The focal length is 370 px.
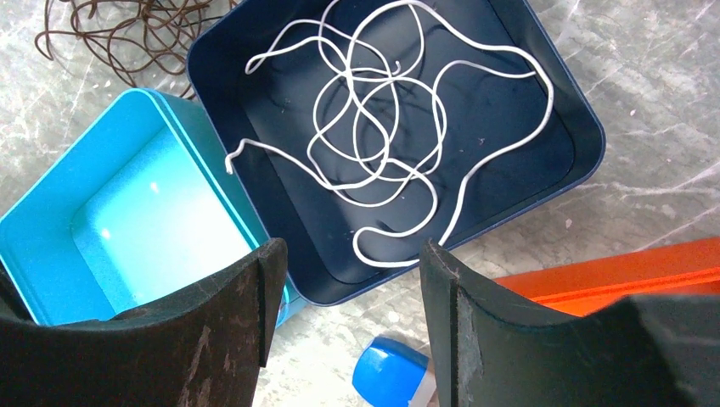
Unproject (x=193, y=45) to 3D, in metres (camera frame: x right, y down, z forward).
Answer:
(-0.106, -0.095, 0.222)

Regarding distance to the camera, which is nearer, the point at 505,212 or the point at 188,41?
the point at 505,212

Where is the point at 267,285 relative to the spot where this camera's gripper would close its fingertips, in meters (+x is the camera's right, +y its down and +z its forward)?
(-0.026, 0.008, -0.030)

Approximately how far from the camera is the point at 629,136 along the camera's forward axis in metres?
0.220

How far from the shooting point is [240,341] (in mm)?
95

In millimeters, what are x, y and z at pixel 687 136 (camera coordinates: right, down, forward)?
(187, -38, 212)

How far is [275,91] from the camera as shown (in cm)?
27.3

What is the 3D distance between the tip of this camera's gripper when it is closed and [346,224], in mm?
115

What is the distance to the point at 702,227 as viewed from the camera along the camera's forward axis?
21.2 cm

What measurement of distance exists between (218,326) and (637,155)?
0.246 m

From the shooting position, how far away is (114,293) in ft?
1.041

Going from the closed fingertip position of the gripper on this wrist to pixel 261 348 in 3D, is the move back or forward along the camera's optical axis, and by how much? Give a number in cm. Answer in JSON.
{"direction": "back", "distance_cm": 3.6}

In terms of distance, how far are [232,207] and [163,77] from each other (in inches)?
5.97

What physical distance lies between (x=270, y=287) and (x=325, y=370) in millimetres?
182

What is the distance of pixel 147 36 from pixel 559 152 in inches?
12.94

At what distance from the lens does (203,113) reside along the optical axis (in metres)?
0.269

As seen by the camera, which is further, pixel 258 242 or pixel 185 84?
pixel 185 84

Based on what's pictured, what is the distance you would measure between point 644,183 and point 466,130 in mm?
110

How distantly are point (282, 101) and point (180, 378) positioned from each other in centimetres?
23.5

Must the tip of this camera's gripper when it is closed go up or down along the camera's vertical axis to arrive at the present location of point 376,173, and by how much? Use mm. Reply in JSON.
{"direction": "up", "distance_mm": 37}

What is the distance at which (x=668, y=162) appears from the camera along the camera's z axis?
215 mm

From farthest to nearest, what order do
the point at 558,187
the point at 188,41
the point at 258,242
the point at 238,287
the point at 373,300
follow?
1. the point at 188,41
2. the point at 373,300
3. the point at 258,242
4. the point at 558,187
5. the point at 238,287

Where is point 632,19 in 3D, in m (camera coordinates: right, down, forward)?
(0.158, -0.108, 0.217)

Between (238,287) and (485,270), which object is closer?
(238,287)

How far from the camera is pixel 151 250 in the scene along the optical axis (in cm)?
30.8

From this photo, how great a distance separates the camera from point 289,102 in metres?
0.271

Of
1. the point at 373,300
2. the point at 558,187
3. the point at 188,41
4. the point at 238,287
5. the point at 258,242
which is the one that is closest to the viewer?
the point at 238,287
